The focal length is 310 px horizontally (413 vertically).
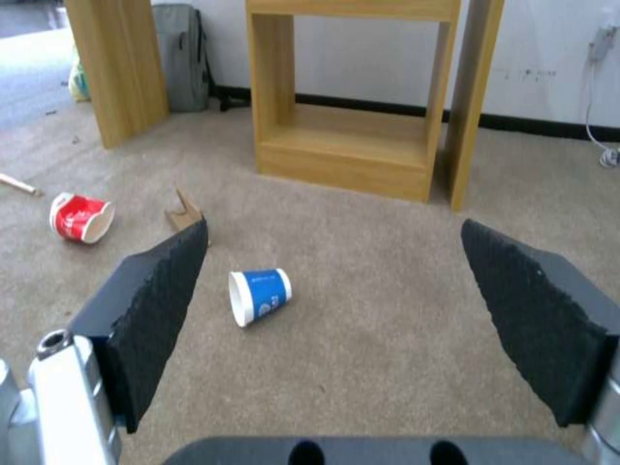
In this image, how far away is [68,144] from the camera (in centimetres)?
128.0

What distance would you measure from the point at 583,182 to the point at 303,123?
3.223 ft

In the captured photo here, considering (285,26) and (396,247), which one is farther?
(285,26)

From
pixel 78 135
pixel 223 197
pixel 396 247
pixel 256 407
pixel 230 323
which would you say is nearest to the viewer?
pixel 256 407

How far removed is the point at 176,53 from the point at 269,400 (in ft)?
4.592

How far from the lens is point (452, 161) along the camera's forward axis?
38.86 inches

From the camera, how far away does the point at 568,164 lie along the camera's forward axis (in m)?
1.153

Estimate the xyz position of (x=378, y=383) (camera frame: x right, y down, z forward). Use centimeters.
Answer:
(11.8, 20.0, 54.7)

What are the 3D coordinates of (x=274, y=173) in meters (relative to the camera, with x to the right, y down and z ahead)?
(-0.124, -0.148, 1.063)

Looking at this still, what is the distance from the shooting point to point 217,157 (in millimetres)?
1185

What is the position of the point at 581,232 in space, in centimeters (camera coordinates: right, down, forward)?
(74.8, 0.1, 85.5)

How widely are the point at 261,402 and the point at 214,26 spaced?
1.493 m

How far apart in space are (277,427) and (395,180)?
654mm

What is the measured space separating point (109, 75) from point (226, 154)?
0.509 meters

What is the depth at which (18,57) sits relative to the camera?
2.415 meters

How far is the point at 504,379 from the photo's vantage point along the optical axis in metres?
0.552

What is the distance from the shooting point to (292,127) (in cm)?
113.7

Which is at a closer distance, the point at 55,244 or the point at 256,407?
the point at 256,407

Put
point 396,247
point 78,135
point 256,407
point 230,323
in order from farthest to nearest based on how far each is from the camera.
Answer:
point 78,135, point 396,247, point 230,323, point 256,407

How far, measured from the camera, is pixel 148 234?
0.852 metres

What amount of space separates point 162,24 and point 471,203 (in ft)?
4.890

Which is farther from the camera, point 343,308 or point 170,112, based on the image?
point 170,112

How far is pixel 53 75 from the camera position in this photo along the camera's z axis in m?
2.049
